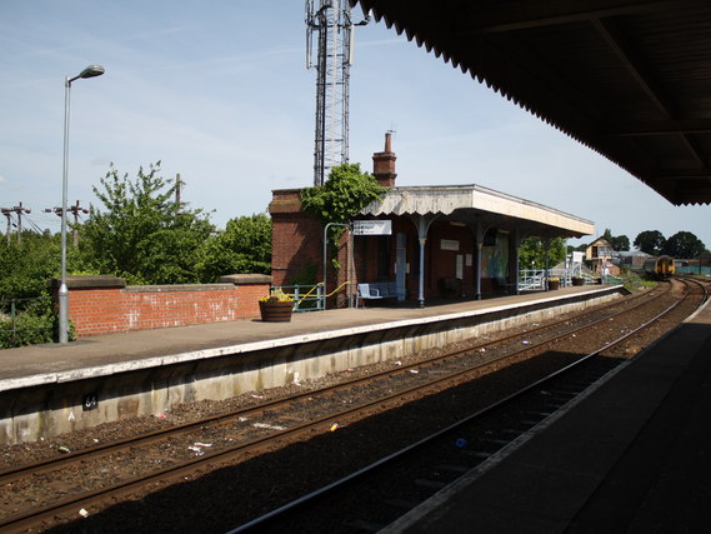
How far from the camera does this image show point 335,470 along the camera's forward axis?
6405 millimetres

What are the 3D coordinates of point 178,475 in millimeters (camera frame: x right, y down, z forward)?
(-1760, 2071, 6245)

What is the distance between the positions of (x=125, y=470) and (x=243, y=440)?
1.47 m

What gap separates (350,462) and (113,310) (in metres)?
6.77

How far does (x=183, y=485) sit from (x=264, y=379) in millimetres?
4768

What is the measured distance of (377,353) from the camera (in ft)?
45.6

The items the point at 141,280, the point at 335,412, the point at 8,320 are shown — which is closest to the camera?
the point at 335,412

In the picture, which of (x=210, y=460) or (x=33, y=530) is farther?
(x=210, y=460)

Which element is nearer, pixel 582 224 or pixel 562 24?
pixel 562 24

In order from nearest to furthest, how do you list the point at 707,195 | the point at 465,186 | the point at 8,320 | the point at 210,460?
the point at 210,460
the point at 8,320
the point at 707,195
the point at 465,186

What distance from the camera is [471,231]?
1004 inches

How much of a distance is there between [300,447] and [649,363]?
25.1ft

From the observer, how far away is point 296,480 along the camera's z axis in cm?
612

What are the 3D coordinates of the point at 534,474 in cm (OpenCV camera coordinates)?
(159, 185, 554)

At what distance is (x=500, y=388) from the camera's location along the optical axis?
34.9 ft

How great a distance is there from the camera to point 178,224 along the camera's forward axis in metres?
23.1

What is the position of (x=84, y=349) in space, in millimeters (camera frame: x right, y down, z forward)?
(-4160, 1266, 9692)

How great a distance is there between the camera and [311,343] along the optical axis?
11.6 metres

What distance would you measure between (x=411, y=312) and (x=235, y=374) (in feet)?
25.5

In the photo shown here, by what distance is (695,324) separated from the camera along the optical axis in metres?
19.4

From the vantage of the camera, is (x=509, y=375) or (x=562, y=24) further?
(x=509, y=375)

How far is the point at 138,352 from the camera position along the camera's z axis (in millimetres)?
9350

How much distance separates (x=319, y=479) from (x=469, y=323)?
40.7 feet
